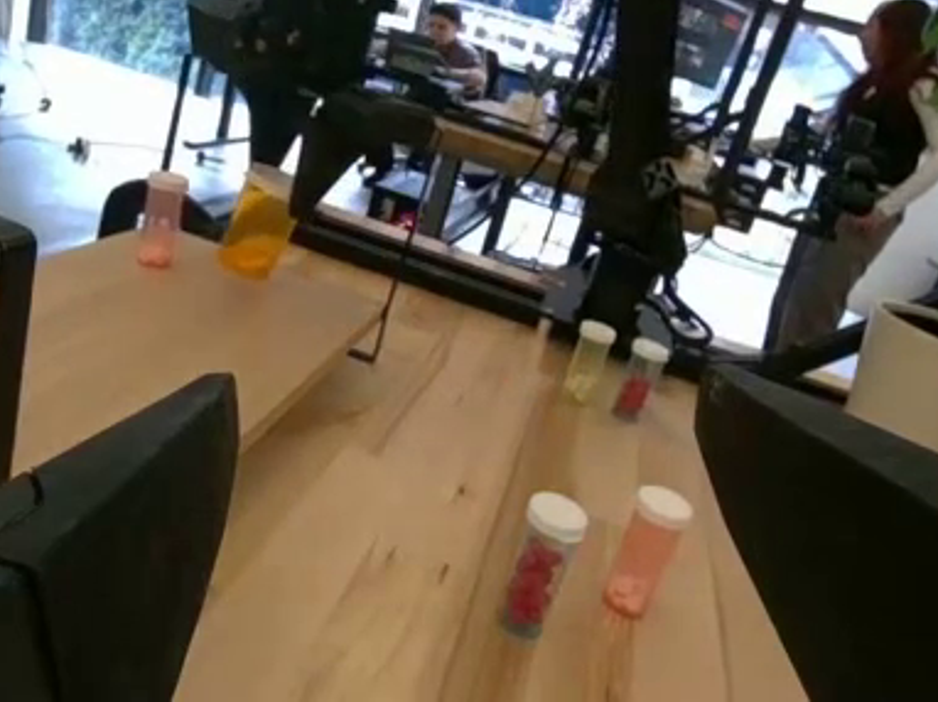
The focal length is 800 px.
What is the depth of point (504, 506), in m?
0.46
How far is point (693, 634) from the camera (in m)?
0.39
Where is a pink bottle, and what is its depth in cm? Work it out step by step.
Location: (661, 516)
Endpoints: (627, 613), (669, 490)
Size in the image = √((669 - 627)² + (613 - 490)²) = 130 px
True size ≈ 6.5 cm
Distance from the camera = focal length × true size / size in the image = 800 × 6.5 / 130 = 40.0 cm
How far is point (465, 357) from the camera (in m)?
0.65
